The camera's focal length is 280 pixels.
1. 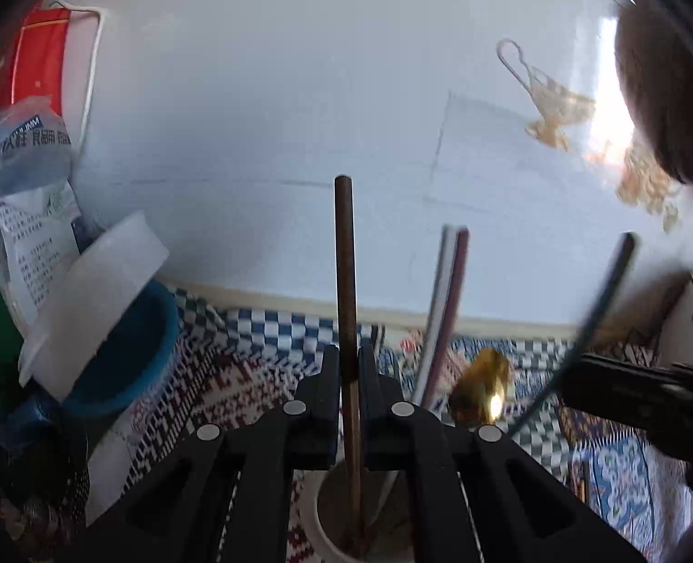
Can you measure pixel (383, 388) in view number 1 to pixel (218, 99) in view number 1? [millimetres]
About 233 millimeters.
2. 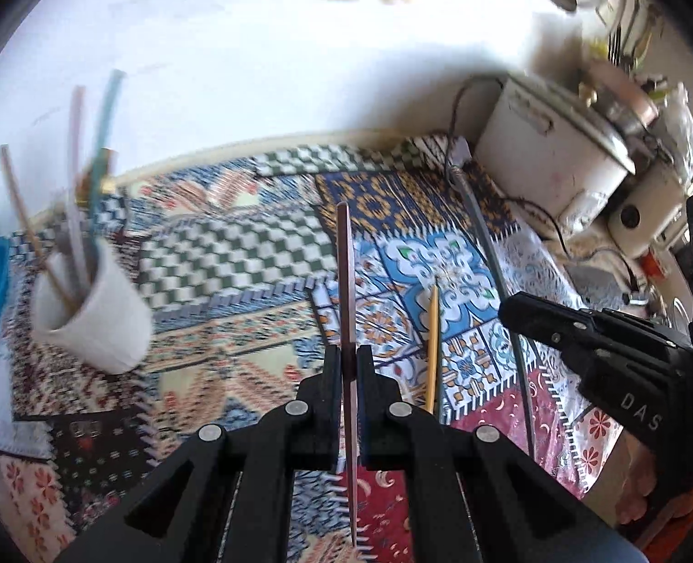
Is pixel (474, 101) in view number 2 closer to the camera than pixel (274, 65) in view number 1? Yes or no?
No.
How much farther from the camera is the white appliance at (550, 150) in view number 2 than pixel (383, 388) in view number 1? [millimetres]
172 millimeters.
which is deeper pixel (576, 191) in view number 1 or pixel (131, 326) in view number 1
Pixel (131, 326) in view number 1.
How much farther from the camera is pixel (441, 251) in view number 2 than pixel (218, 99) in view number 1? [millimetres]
136 millimeters.
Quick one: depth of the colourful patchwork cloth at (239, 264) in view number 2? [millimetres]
About 261 millimeters.
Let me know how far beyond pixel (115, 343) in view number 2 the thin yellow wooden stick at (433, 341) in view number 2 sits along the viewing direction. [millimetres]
About 91 millimeters.
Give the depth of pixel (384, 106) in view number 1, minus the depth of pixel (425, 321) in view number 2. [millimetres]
-81 millimeters.
